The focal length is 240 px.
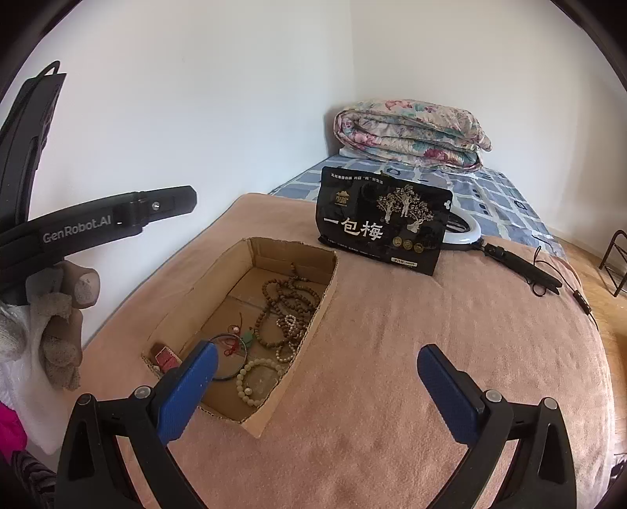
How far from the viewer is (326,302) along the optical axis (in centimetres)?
30.9

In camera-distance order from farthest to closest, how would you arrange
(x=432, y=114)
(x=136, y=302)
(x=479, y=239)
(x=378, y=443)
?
(x=432, y=114)
(x=479, y=239)
(x=136, y=302)
(x=378, y=443)

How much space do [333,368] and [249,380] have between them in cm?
10.2

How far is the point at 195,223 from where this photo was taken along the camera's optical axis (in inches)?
20.86

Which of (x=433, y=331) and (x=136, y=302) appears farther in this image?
(x=136, y=302)

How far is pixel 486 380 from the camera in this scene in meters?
0.231

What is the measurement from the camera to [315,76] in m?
0.791

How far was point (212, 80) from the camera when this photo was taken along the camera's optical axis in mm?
405

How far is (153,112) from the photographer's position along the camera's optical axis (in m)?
0.318

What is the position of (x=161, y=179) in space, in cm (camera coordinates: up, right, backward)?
(19.5, -32.1, -40.3)

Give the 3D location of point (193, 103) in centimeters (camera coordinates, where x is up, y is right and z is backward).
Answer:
(38.0, -27.4, -39.4)

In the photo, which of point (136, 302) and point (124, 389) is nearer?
point (124, 389)

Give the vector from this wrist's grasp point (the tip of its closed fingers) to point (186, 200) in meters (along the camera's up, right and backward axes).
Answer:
(0.083, -0.085, -0.007)

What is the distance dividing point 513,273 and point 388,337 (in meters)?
0.339

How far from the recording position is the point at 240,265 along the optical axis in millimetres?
393

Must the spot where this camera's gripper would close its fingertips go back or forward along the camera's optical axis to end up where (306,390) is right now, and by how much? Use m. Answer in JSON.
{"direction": "forward", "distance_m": 0.125}

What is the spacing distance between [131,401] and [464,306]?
410mm

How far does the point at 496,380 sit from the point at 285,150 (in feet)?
2.897

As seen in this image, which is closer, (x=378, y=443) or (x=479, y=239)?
(x=378, y=443)

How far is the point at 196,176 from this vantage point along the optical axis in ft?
1.598

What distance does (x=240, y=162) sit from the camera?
609 millimetres

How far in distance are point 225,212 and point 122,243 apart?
0.306 metres

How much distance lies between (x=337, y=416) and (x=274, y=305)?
0.580 feet

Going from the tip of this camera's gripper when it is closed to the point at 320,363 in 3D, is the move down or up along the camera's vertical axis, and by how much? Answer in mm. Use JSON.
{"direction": "down", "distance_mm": 76}

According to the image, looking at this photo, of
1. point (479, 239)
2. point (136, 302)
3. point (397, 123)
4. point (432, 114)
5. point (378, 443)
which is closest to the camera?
point (378, 443)

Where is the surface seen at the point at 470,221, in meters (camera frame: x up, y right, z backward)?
(0.127, 0.390, -0.509)

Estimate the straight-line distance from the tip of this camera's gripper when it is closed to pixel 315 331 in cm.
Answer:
19.4
